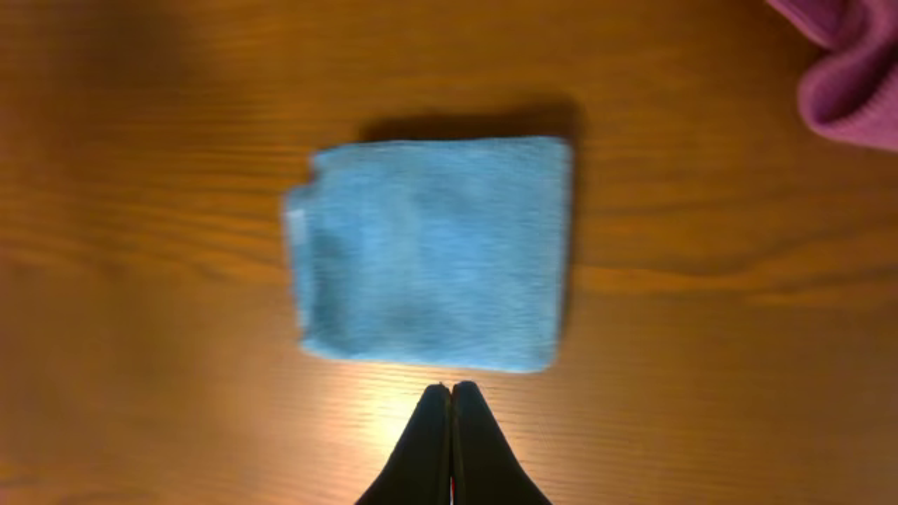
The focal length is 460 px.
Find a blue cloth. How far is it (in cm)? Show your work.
Position in the image: (428, 219)
Endpoints: (292, 253), (566, 253)
Size in pixels = 566 - 292 = 274 px
Real size ≈ 15.0 cm
Distance from the camera = focal length * real size / size in pixels = 460 * 15.0 / 274 = 25.2 cm
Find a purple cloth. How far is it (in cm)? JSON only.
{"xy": [849, 84], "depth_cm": 20.3}
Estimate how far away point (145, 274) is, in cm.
33.1
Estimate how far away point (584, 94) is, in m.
0.247
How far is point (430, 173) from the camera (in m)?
0.238
